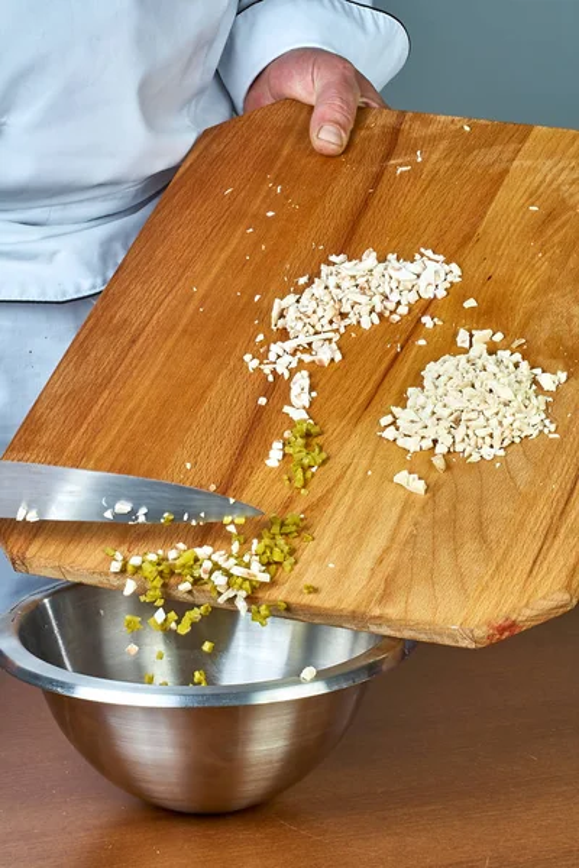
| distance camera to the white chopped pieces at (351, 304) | 47 inches |
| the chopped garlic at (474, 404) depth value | 43 inches |
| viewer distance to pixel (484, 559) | 41 inches |
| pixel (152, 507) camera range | 42 inches |
